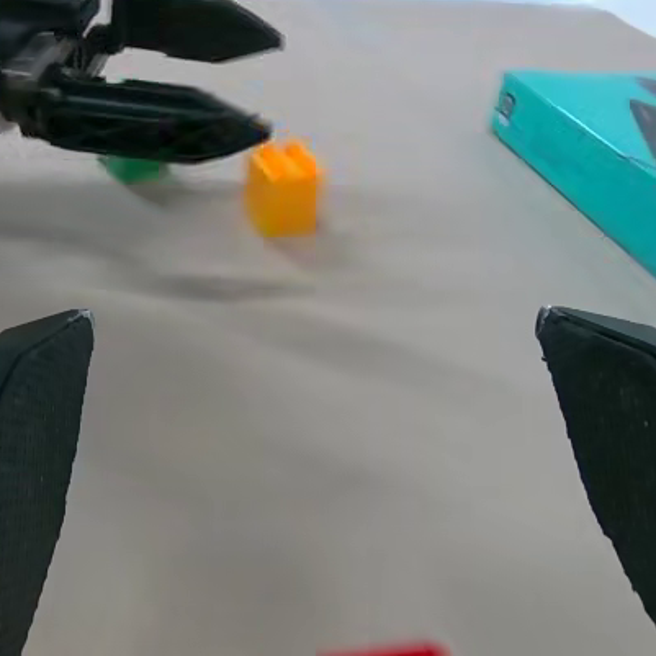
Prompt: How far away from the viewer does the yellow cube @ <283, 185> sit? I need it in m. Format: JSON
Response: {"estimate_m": 0.318}

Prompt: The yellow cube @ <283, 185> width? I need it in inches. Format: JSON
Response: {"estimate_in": 1.5}

